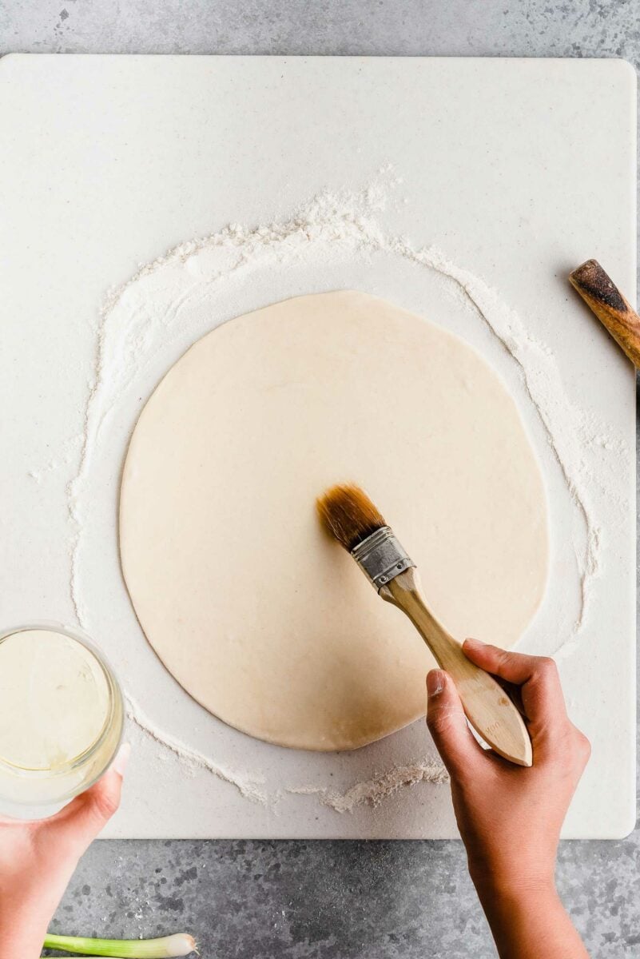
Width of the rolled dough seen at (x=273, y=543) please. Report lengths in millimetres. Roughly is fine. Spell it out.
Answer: two hundred eighty-eight millimetres
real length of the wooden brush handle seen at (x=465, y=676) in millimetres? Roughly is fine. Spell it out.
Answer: one hundred thirty-eight millimetres
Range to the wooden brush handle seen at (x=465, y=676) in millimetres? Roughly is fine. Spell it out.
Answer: six hundred ninety millimetres
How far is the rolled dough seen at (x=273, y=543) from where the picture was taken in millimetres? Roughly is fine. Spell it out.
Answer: seven hundred fifty-five millimetres
